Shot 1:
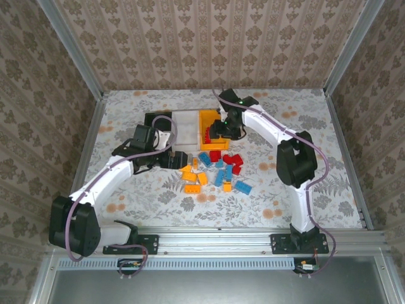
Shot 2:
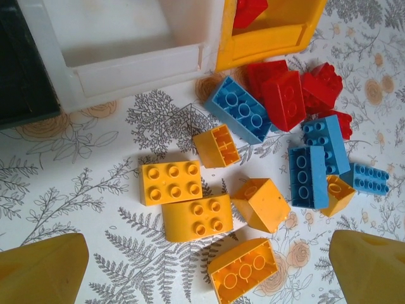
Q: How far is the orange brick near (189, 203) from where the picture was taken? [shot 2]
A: 201 millimeters.
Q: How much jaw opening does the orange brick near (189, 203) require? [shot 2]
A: 31 millimeters.
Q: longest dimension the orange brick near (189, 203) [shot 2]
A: 60 millimeters.
